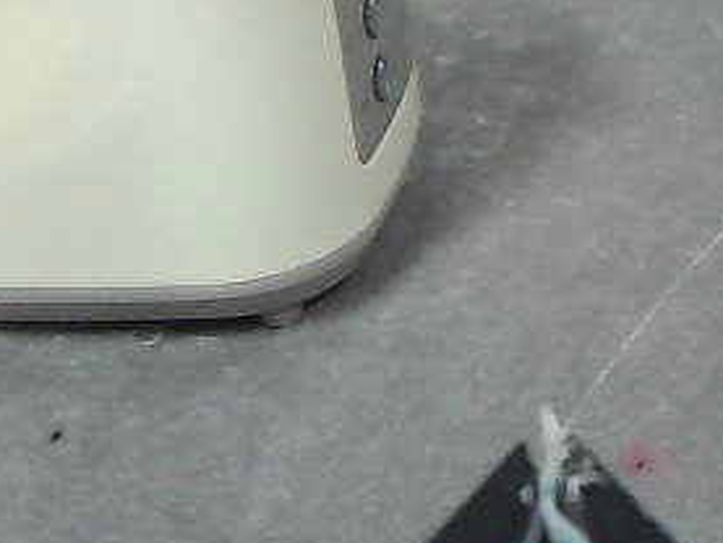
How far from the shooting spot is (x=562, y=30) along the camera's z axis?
53.4 cm

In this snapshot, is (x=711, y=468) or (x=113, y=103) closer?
(x=711, y=468)

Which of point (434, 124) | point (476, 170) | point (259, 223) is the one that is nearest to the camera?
point (259, 223)

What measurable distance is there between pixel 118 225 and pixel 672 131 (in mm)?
216

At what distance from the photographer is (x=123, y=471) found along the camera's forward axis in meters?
0.325

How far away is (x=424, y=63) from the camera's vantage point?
1.704 ft

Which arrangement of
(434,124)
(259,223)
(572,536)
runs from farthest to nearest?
(434,124) → (259,223) → (572,536)

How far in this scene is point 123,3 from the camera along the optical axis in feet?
0.993

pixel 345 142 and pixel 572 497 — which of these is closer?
pixel 572 497

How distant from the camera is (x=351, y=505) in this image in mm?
303

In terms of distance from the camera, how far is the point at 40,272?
0.358 meters

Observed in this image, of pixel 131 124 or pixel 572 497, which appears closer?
pixel 572 497

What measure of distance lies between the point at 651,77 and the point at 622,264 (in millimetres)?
142

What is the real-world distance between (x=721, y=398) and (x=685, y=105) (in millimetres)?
179

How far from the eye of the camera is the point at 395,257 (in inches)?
15.50

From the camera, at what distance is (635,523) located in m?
0.107

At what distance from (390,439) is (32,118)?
12.6 centimetres

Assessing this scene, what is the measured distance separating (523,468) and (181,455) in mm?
218

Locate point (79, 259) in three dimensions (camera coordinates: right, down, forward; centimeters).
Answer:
(-7.9, -0.4, 35.2)

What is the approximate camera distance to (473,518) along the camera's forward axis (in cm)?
10.8

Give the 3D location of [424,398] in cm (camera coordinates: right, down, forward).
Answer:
(1.8, 3.6, 33.3)

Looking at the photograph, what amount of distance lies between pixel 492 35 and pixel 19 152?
0.264 metres

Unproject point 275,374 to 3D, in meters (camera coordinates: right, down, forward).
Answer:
(-0.024, 0.030, 0.351)
